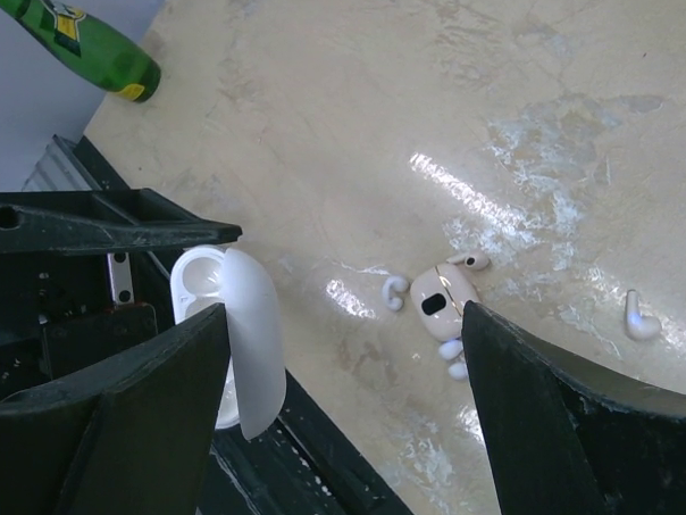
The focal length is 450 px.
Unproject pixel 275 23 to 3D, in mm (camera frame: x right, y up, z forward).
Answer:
(-73, 255, 484)

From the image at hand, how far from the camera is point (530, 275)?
1.035 feet

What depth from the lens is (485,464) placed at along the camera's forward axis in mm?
307

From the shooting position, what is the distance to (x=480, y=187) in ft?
1.13

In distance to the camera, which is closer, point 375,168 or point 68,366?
point 68,366

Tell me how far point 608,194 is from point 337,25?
300 mm

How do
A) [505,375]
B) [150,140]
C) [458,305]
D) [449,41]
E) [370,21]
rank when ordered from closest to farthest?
[505,375] → [458,305] → [449,41] → [370,21] → [150,140]

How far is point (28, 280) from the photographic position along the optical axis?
0.19 metres

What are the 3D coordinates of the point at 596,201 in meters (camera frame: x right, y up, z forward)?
(0.176, 0.039, 0.304)

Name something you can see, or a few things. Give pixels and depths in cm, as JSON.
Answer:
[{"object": "earbuds", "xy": [400, 284], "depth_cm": 34.6}, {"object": "table", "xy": [524, 81], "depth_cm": 34.4}]

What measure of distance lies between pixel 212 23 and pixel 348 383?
44.8 centimetres

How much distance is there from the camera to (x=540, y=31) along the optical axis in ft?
1.13

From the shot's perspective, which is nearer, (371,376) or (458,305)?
(458,305)

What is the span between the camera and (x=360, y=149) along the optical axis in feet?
1.32

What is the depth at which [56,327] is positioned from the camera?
0.636ft

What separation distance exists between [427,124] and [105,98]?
1.544 feet

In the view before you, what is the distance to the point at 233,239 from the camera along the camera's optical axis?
0.557 feet

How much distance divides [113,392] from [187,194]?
17.77 inches
